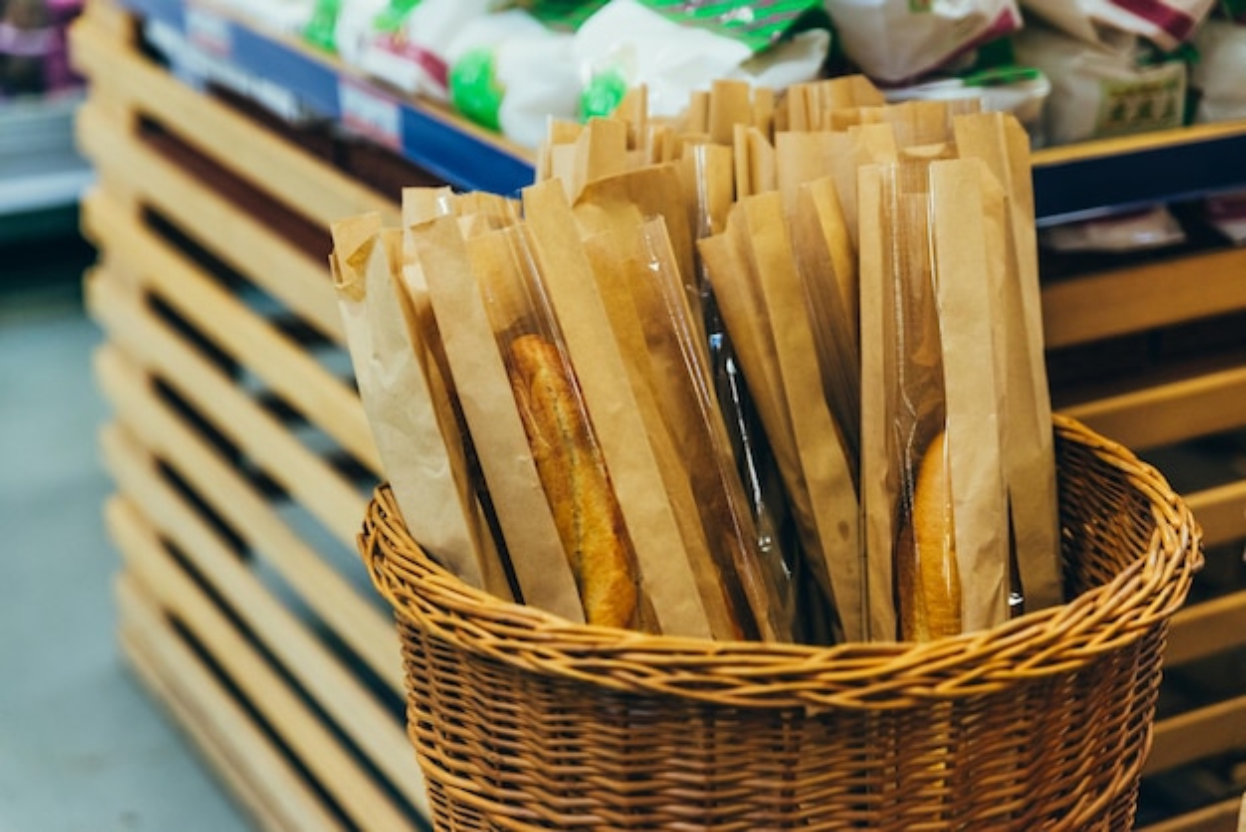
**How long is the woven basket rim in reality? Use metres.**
0.50 metres

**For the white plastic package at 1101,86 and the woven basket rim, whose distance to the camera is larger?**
The white plastic package

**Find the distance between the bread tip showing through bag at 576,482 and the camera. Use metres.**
1.67 metres

